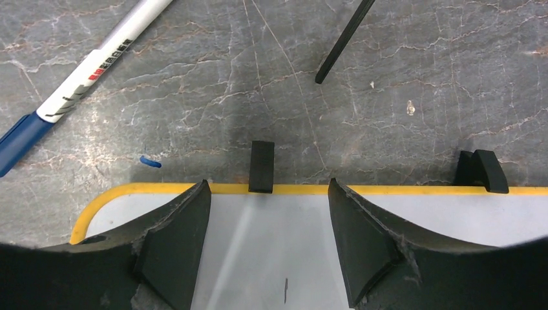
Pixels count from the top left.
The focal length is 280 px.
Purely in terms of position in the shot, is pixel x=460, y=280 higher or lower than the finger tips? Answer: lower
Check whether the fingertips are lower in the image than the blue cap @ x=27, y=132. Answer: yes
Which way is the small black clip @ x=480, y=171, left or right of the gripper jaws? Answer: right
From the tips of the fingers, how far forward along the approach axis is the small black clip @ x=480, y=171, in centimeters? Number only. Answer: 2.9
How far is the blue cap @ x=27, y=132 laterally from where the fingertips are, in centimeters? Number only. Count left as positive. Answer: +12.8
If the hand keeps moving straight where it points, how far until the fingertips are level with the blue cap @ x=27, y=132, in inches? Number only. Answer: 0.8
